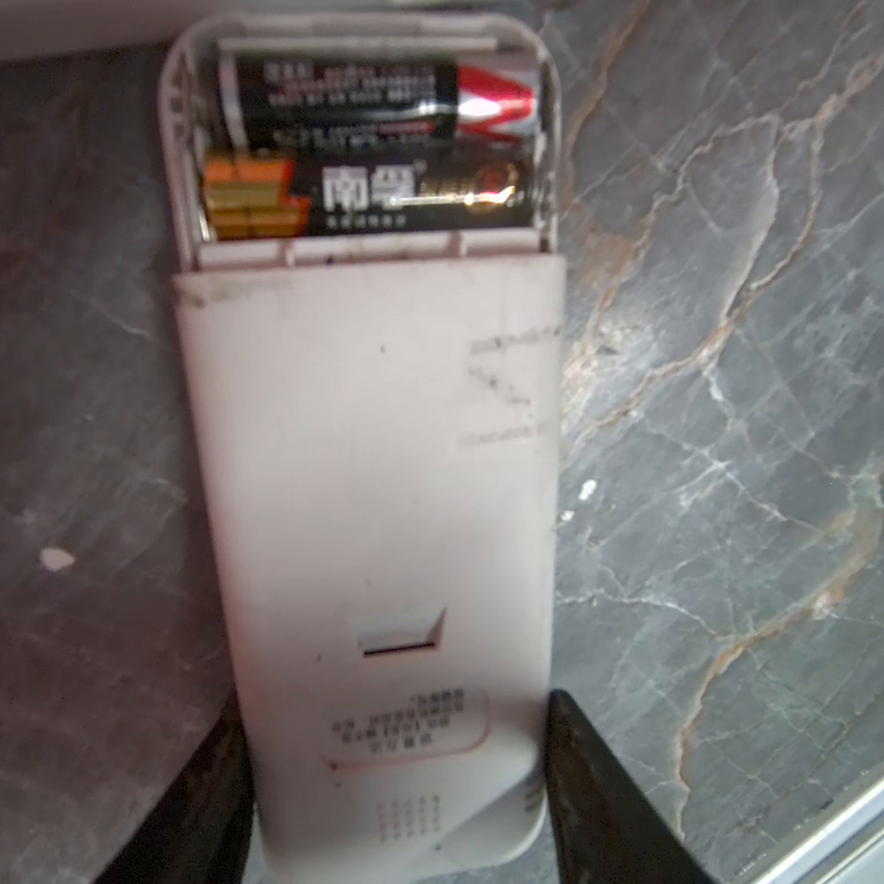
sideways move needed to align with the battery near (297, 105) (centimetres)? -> Around 1.2 cm to the left.
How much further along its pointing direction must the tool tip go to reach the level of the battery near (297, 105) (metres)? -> Still 0.012 m.
